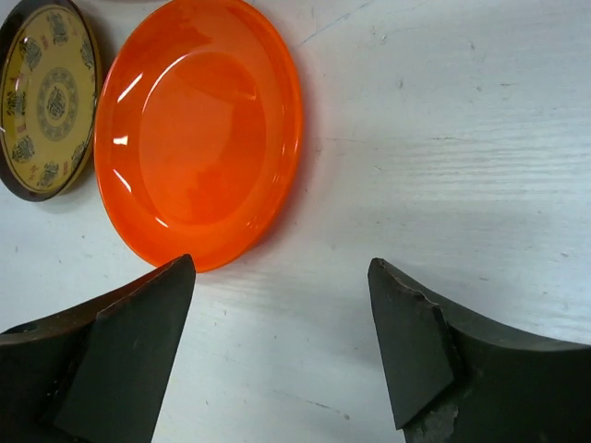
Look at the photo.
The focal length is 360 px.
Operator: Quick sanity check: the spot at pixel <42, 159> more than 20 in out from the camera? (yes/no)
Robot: No.
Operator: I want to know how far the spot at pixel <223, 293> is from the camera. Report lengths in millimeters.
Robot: About 207 mm.
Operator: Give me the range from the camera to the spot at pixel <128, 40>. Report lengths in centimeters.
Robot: Approximately 21.4 cm.
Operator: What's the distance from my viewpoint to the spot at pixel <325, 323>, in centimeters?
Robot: That's 17.7 cm.
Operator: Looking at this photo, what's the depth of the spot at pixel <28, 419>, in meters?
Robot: That's 0.062 m.
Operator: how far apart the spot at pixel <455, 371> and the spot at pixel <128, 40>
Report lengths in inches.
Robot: Best guess: 9.5 in.
